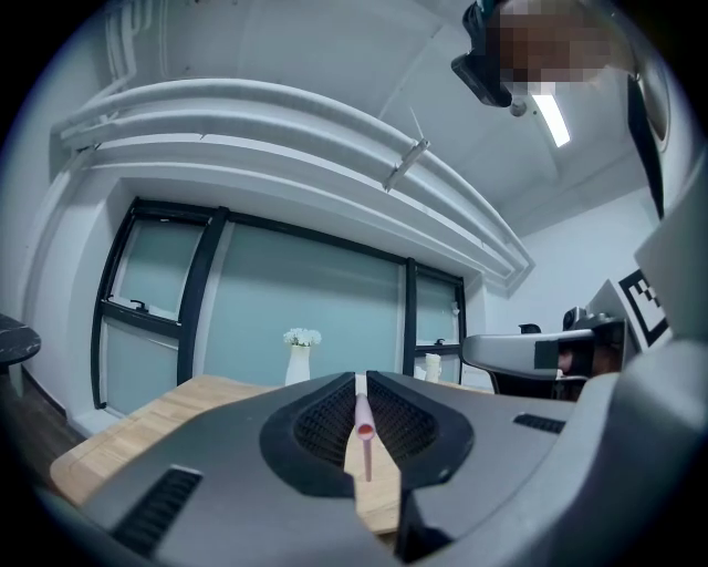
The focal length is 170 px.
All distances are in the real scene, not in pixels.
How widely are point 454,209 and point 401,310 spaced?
96.4cm

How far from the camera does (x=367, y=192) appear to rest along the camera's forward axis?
1106 mm

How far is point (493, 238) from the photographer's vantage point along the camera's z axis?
4.537 ft

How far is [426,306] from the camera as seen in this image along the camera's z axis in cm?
163.7

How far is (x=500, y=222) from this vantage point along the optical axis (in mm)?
1137

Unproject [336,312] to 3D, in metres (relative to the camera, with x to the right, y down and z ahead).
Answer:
(-0.143, 0.208, 1.245)

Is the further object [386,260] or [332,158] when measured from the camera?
[386,260]

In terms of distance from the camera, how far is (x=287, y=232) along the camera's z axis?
1.189m

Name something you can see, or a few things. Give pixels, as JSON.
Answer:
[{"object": "thin pink straw", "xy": [364, 426]}]

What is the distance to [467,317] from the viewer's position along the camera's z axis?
1.747 metres

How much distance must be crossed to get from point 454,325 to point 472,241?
96.6cm

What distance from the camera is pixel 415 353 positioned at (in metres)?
1.382

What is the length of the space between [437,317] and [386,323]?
0.673 m

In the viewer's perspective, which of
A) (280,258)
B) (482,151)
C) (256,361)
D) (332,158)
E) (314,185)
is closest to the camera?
(332,158)

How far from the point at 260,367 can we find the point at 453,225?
194.5cm

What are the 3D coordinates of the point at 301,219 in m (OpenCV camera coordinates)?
(-0.393, -0.475, 1.130)

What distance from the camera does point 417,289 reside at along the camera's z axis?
5.333ft

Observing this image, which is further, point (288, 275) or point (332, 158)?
point (288, 275)
